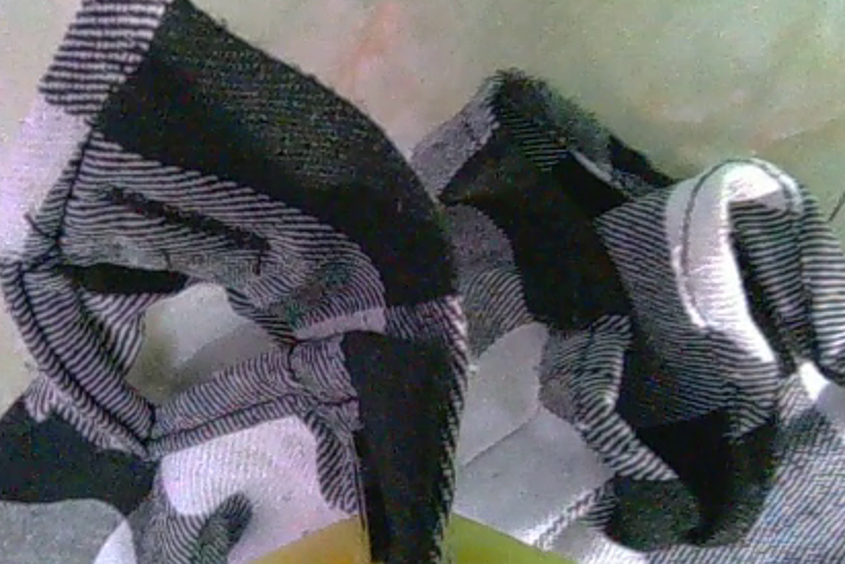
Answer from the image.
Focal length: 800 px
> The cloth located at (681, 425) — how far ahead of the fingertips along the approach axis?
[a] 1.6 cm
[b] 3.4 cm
b
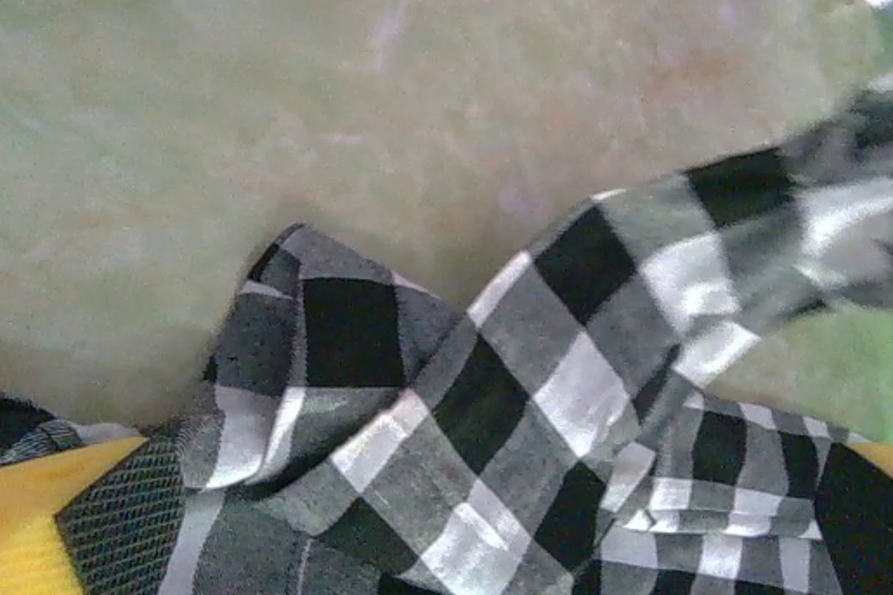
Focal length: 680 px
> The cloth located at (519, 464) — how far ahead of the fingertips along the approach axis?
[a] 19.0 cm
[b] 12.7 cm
b
